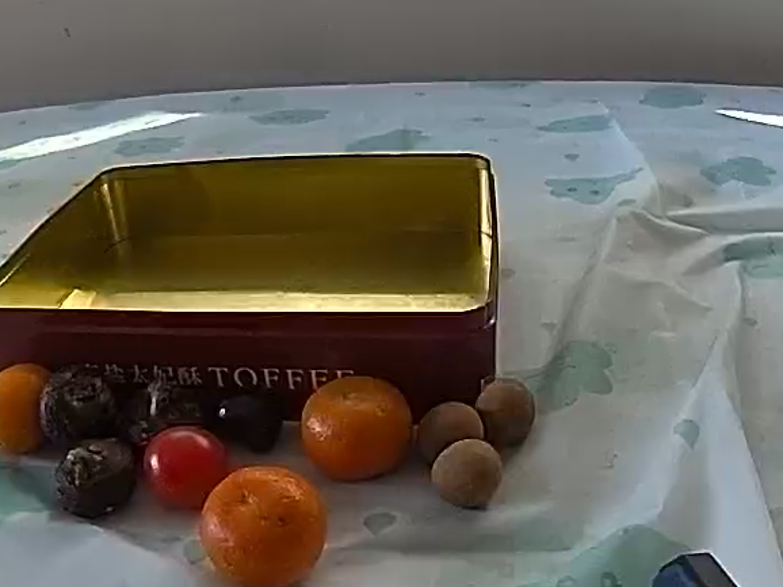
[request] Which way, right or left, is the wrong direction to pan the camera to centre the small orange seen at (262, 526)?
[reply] right
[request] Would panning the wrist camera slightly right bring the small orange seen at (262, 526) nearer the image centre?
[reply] no
